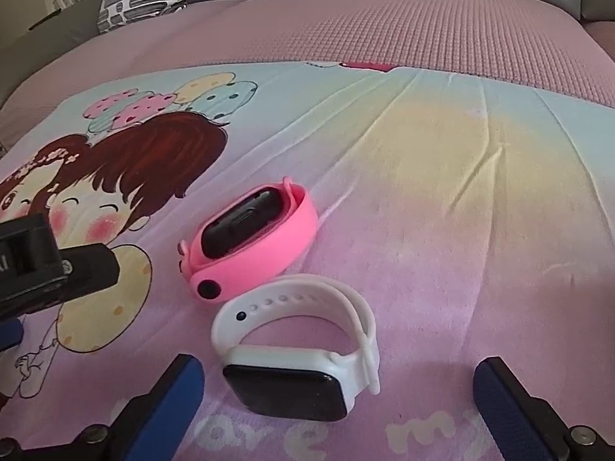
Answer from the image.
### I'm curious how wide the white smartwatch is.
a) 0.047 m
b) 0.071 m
a)

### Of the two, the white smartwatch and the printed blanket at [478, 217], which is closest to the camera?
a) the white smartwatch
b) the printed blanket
a)

